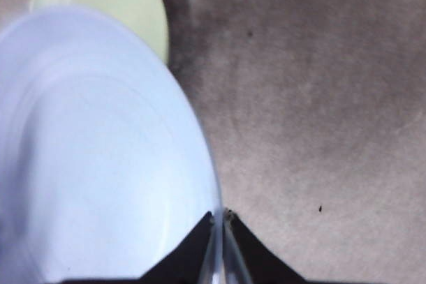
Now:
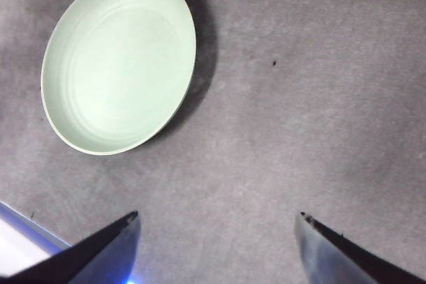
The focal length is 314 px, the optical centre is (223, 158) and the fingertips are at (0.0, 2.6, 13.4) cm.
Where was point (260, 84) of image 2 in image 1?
[238, 58]
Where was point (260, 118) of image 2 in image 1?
[240, 96]
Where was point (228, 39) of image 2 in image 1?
[201, 7]
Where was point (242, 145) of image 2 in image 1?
[226, 123]
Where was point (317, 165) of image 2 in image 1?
[296, 142]
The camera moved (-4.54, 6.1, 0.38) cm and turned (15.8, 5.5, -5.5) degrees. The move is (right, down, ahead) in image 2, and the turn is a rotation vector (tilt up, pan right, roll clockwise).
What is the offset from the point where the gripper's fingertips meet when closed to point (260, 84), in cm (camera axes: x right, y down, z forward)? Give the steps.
In image 1: (238, 58)
Lens distortion: small
With the camera's turn undone = (238, 58) rotated by (-15.8, -5.5, 5.5) degrees = (213, 148)
Parallax in y = 148 - 84 = 64 px
Pixels from centre = 148 - 158 = -10 px
Depth = (focal length * move down - pixels from centre * move ahead) / parallax = (314 * 6.1 - (-10) * 0.38) / 64 = (1915.4 - (-3.8)) / 64 = 1919.2 / 64 = 30.0 cm
Right of the camera = (x - centre x) * depth / focal length = (260 - 223) * 30.0 / 314 = 3.5 cm
Down from the camera = (y - centre y) * depth / focal length = (84 - 158) * 30.0 / 314 = -7.1 cm
Offset = (right, down, depth) - fingertips = (3.5, -7.1, 30.0) - (0.0, 2.6, 13.4) = (3.5, -9.7, 16.6) cm
Between the fingers? no
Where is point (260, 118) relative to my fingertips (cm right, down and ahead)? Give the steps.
In image 1: (240, 96)
Lens distortion: small
With the camera's turn undone = (240, 96) rotated by (-15.8, -5.5, 5.5) degrees = (211, 184)
Parallax in y = 184 - 118 = 66 px
Pixels from centre = 184 - 158 = 26 px
Depth = (focal length * move down - pixels from centre * move ahead) / parallax = (314 * 6.1 - 26 * 0.38) / 66 = (1915.4 - 9.88) / 66 = 1905.52 / 66 = 28.9 cm
Right of the camera = (x - centre x) * depth / focal length = (260 - 223) * 28.9 / 314 = 3.4 cm
Down from the camera = (y - centre y) * depth / focal length = (118 - 158) * 28.9 / 314 = -3.7 cm
Offset = (right, down, depth) - fingertips = (3.4, -3.7, 28.9) - (0.0, 2.6, 13.4) = (3.4, -6.3, 15.5) cm
Between the fingers? no
